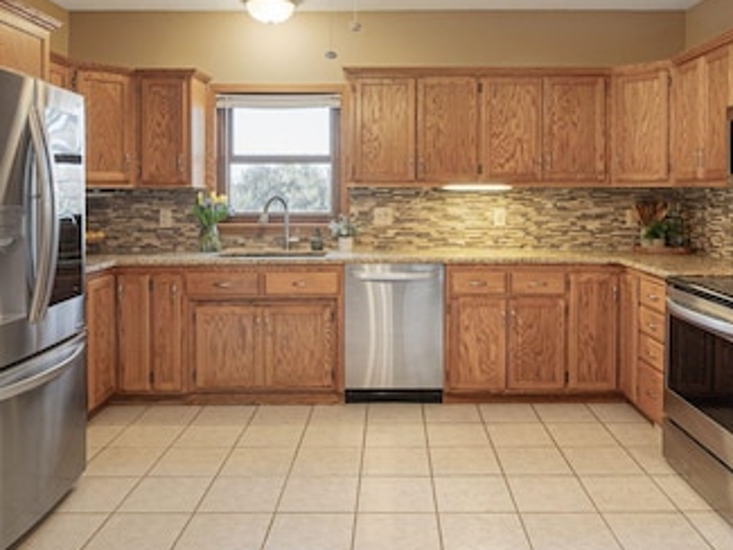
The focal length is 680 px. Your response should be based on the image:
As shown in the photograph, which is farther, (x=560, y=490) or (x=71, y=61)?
(x=71, y=61)

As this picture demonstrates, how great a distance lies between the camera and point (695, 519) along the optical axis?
271 centimetres

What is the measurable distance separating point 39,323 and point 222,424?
1506 mm

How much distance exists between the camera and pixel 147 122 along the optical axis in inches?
170

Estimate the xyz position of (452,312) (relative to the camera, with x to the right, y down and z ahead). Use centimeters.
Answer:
(52, 21, 413)

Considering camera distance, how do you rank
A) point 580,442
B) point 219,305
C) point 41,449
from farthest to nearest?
1. point 219,305
2. point 580,442
3. point 41,449

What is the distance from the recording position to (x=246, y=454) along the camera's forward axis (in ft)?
11.3

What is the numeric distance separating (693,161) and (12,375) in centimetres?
340

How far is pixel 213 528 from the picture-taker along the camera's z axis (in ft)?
8.95

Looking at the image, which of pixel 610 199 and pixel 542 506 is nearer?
pixel 542 506

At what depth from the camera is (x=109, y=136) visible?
4239mm

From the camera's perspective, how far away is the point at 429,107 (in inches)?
169

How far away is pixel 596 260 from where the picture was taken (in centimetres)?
407

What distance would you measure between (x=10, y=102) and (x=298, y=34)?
2.55m

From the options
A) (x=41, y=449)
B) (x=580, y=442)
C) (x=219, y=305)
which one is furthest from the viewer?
(x=219, y=305)

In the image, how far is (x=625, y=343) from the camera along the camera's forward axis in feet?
13.2

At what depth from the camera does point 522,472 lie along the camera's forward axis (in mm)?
3181

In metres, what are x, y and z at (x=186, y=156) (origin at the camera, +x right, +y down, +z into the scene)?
(-1.14, -0.76, 4.32)

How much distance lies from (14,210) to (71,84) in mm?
1989

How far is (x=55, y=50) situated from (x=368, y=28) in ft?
6.67

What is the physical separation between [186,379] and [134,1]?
7.91 ft

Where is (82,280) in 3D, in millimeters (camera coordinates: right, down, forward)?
(-1191, 11, 2947)

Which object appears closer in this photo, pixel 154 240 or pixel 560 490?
pixel 560 490
